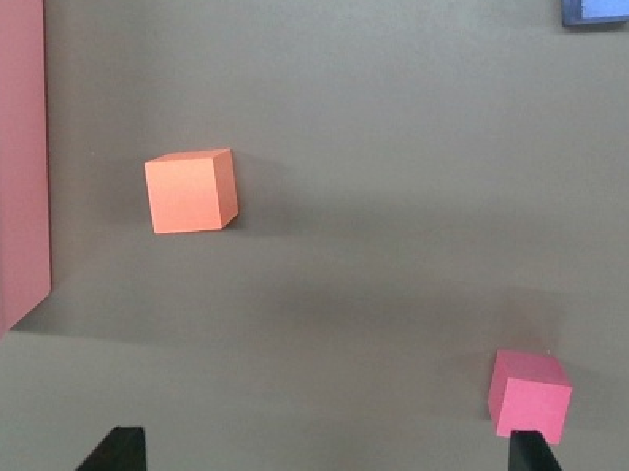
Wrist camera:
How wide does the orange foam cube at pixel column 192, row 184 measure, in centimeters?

7.7 centimeters

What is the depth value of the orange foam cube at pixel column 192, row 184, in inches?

20.5 inches

